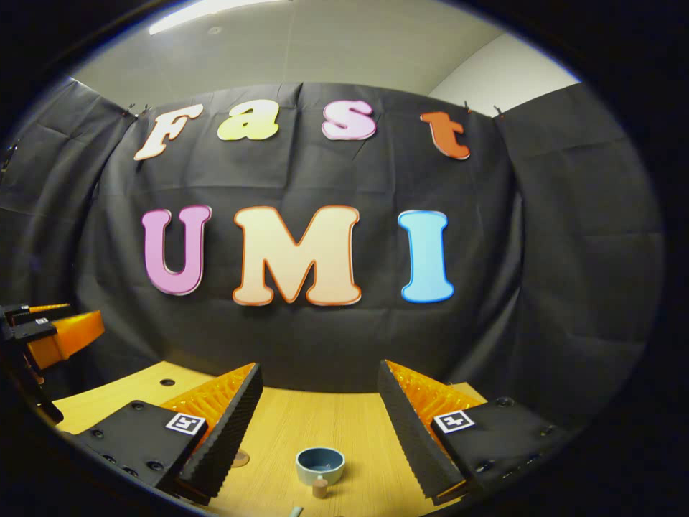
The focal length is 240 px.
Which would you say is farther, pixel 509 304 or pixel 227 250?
pixel 509 304

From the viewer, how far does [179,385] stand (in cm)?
47.7

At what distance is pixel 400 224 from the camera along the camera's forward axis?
2.256 ft

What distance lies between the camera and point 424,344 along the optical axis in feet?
2.157

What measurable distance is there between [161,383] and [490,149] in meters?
1.646

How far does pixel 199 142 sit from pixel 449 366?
1253 mm

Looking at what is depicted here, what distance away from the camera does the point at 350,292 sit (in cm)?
65.4

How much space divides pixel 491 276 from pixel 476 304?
0.126 m

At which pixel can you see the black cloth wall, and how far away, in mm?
[307, 344], 640 mm

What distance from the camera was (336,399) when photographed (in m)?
0.575

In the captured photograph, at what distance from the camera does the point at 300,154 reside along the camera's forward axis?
69.2 cm

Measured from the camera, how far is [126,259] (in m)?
0.483

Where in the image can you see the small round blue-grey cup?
[321,464]

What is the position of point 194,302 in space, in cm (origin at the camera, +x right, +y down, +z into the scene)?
(-45.4, 15.2, 58.3)

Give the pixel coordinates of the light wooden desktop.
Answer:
[358, 431]

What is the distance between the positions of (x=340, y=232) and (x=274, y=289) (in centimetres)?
27.0

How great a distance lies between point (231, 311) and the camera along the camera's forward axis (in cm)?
62.6

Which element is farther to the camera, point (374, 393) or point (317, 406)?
point (374, 393)

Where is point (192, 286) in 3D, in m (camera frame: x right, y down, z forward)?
(-0.451, 0.095, 0.575)
